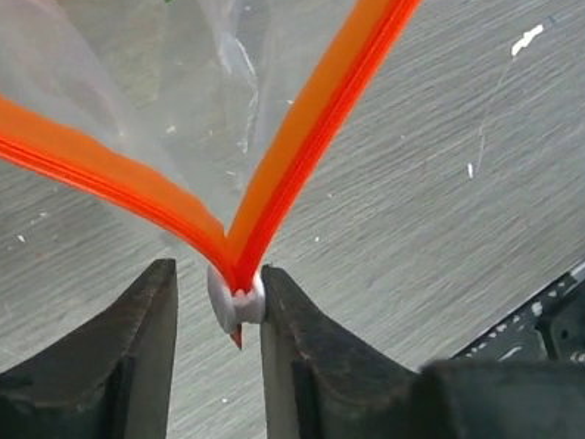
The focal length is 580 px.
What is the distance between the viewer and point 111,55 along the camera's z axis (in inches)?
9.60

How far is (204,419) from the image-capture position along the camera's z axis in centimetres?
27.9

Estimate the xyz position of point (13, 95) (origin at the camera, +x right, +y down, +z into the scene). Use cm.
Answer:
(-11.5, -5.1, 22.6)

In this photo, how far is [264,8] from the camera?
0.28 m

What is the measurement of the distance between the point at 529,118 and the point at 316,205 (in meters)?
0.16

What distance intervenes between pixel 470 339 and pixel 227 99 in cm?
21.0

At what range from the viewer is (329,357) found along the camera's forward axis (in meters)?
0.09

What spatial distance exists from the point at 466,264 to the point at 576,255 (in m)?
0.10

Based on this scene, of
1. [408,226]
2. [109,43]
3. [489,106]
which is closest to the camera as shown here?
[109,43]

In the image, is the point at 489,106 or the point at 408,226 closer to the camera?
the point at 408,226

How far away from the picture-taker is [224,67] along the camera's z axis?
0.27 meters

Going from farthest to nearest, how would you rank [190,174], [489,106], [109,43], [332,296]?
[489,106] > [332,296] > [190,174] > [109,43]

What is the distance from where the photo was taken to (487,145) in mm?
360

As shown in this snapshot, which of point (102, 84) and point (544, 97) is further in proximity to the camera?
point (544, 97)

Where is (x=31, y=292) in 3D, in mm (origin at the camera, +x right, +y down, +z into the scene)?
(-110, 31, 234)

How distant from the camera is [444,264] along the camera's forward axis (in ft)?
1.15

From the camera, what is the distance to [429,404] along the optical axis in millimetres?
39

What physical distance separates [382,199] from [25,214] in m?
0.18

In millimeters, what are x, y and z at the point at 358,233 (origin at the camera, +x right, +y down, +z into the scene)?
(35, 7, 317)

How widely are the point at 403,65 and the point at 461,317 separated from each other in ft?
0.50

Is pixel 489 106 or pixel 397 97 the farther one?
pixel 489 106

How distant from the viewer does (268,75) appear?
0.930 ft
